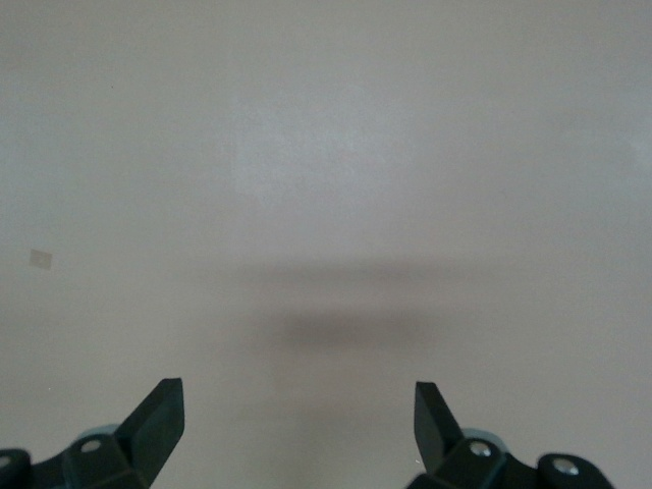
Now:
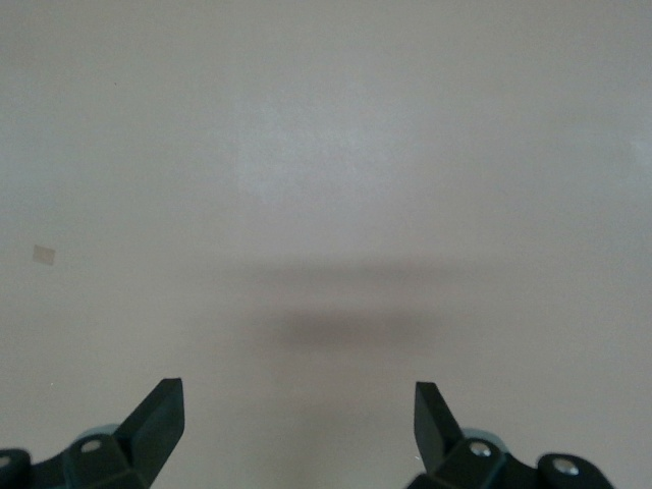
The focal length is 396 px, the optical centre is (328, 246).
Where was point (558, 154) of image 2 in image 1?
[558, 155]
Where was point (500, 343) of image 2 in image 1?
[501, 346]
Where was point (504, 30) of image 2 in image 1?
[503, 30]
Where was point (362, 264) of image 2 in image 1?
[361, 267]
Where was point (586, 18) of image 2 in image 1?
[585, 19]
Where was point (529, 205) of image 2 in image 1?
[529, 206]
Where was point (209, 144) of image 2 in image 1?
[206, 146]
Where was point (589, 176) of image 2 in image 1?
[589, 177]
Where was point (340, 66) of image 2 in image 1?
[338, 68]
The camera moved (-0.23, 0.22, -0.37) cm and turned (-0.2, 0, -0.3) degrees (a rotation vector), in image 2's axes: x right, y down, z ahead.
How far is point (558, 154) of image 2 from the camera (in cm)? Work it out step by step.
In image 1: (558, 155)
Lens distortion: small
Without the rotation = (558, 155) rotated by (0.2, 0, 0.3) degrees = (559, 155)
Shift in x = 559 - 558 = 1 px, too small to triangulate
Depth by eye ~ 54.6 cm
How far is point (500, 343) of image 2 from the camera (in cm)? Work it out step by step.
In image 1: (501, 346)
Lens distortion: small
Without the rotation = (501, 346) rotated by (0.2, 0, 0.3) degrees = (500, 345)
Shift in y = 345 - 343 = 2 px, too small to triangulate
Depth by eye ~ 57.9 cm
